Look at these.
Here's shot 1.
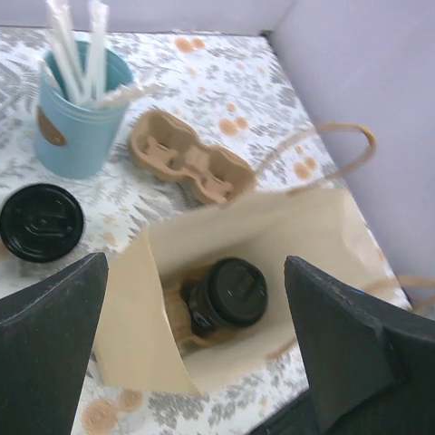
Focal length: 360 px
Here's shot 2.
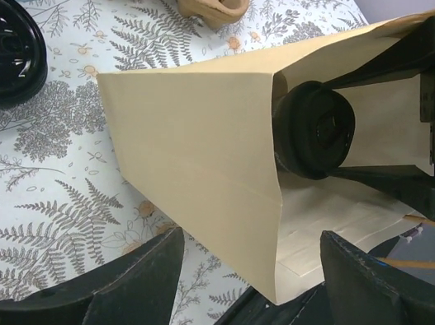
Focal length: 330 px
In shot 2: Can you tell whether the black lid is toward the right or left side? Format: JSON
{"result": "left"}
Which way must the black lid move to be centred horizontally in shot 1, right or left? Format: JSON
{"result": "right"}
